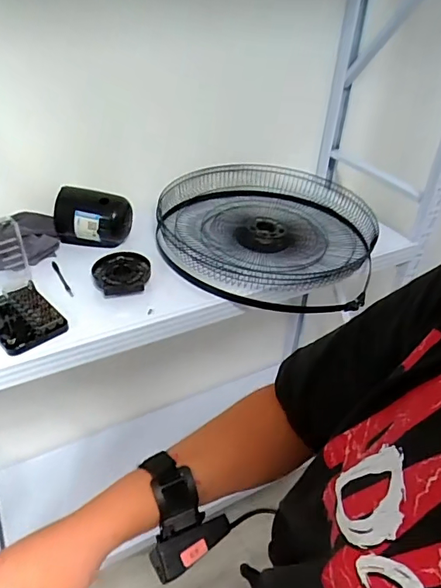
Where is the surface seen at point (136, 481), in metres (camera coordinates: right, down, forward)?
(-0.071, 0.160, 0.392)

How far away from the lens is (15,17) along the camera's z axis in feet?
2.944

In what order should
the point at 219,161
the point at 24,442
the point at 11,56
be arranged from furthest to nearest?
the point at 219,161
the point at 24,442
the point at 11,56

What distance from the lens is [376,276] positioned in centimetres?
115.3

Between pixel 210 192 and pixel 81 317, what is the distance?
53.4 centimetres

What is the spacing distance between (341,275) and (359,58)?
762mm

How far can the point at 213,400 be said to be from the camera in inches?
67.62

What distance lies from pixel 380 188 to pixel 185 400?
994mm

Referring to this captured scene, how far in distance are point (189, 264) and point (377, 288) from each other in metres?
0.524

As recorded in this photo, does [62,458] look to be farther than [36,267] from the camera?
Yes

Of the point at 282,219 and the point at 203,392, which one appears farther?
the point at 203,392

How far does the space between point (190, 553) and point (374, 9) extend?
4.670 feet

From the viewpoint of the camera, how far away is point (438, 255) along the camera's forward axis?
1190 mm

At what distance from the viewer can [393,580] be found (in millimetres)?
234

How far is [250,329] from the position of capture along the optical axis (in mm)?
1553

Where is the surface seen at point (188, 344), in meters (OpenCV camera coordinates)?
(-0.102, 0.159, 1.452)

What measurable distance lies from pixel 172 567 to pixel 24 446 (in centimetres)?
120.4

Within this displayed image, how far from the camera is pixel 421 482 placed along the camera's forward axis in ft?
0.782

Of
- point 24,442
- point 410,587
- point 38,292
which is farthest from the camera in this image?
point 24,442

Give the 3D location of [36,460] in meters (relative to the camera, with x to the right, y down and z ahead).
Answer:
(-0.592, 0.538, 1.488)

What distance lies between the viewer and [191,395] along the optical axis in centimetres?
166.4

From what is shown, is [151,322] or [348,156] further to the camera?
[348,156]

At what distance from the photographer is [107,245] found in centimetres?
103.3
